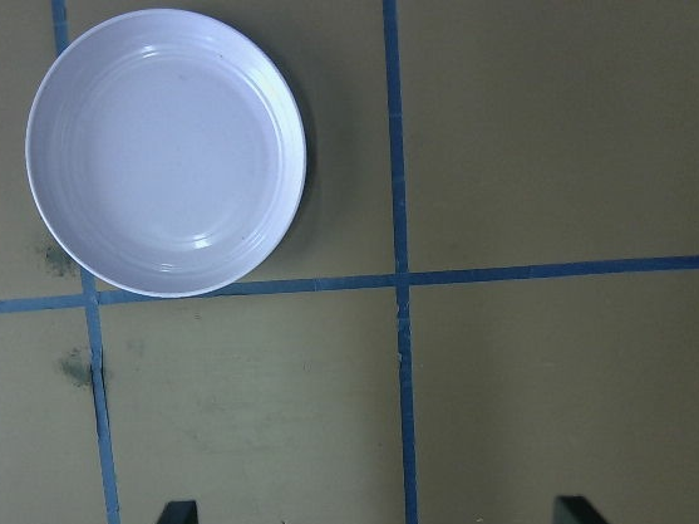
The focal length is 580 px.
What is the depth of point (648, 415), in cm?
45.2
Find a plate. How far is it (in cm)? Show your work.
Pixel: (165, 150)
Opposite edges: (25, 152), (305, 152)
Size in the image = 305 - 25 = 280 px
Real size ~ 19.8 cm
Depth = focal length * real size / size in the image = 580 * 19.8 / 280 = 41.0 cm
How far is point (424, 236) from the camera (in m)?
0.438
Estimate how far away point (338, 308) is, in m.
0.445
